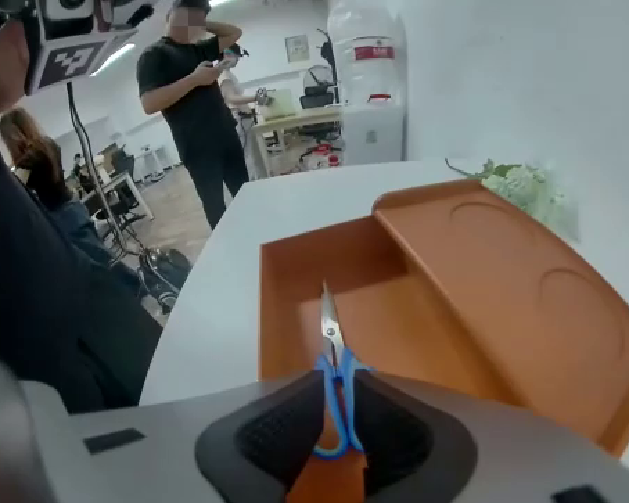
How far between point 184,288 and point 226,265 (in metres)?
0.060

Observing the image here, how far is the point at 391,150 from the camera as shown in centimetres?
83.6

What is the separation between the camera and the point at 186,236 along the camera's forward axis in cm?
168.2

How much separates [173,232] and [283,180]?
185.5 cm

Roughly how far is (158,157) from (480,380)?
4879mm

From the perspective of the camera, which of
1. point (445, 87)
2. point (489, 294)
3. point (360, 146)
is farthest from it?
point (360, 146)

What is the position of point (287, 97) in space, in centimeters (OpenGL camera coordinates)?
(-24.5, 127.8, -155.4)

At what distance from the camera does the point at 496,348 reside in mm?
77

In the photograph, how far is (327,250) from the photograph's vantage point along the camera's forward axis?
193mm

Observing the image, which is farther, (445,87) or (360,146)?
(360,146)

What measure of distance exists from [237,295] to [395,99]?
37.45 inches

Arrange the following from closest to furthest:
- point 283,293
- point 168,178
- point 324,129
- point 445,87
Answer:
point 283,293, point 445,87, point 324,129, point 168,178

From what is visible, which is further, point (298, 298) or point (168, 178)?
point (168, 178)

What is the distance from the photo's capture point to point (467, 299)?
0.326 ft

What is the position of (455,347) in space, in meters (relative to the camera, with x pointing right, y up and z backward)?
(0.104, -0.071, -0.126)

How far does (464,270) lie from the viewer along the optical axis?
114mm

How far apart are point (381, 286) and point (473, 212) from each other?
105mm

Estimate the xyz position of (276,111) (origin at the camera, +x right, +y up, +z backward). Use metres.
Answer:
(-0.326, 1.140, -1.557)

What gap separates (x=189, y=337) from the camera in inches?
7.30

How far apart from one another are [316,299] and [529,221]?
0.680 feet

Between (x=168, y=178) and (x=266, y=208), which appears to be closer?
(x=266, y=208)

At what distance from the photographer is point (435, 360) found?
124 millimetres

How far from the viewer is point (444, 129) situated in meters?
0.505
